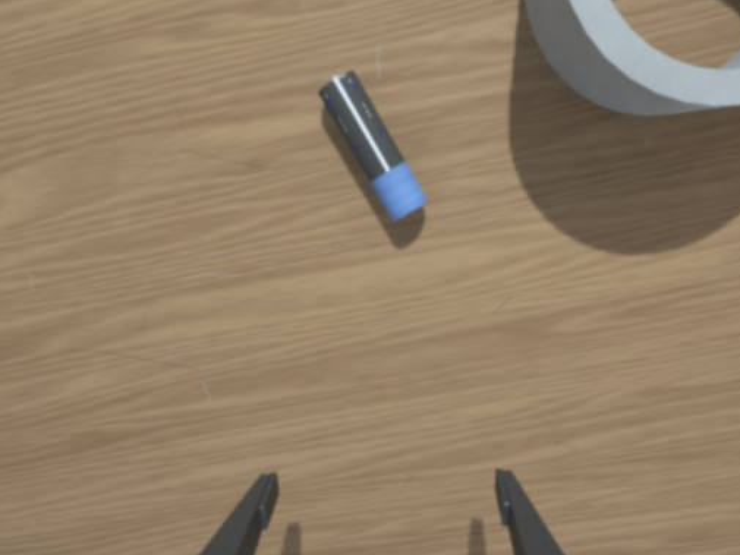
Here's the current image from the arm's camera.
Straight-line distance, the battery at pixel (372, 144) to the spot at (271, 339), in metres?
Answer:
Around 0.088 metres.
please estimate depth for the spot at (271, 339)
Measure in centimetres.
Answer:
I'd say 21.9 centimetres.
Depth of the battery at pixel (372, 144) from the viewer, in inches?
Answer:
That's 7.2 inches.
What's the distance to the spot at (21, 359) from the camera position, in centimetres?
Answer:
The camera is 23.3 centimetres from the spot at (21, 359).
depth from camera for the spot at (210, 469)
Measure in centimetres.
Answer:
23.7 centimetres or so.
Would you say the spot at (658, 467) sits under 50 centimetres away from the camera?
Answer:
Yes
